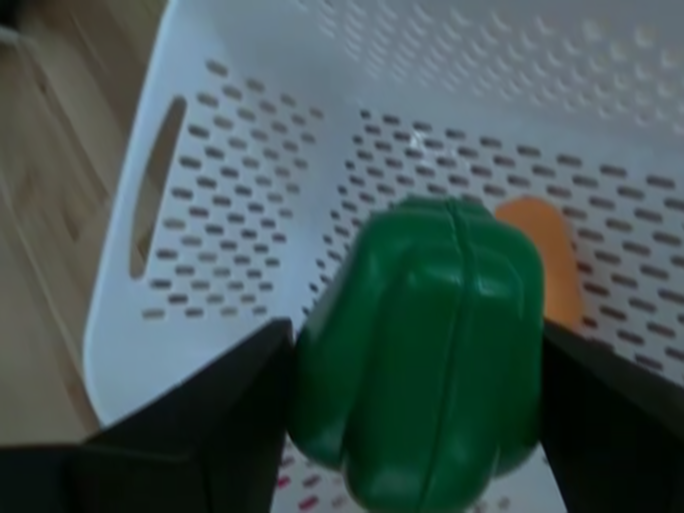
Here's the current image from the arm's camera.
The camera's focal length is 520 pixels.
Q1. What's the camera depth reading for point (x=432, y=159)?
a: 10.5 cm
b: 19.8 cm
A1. b

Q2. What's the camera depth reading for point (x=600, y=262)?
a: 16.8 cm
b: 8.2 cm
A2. a

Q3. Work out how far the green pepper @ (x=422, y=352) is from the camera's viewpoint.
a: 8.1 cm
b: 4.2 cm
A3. a

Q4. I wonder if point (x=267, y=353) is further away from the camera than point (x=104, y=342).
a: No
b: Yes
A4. a

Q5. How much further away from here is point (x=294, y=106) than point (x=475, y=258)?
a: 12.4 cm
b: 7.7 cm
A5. a

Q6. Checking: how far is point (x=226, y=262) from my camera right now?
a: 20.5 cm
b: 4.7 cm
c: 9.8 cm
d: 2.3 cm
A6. a

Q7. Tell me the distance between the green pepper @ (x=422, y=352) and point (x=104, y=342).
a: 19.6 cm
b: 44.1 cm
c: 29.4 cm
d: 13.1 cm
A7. d

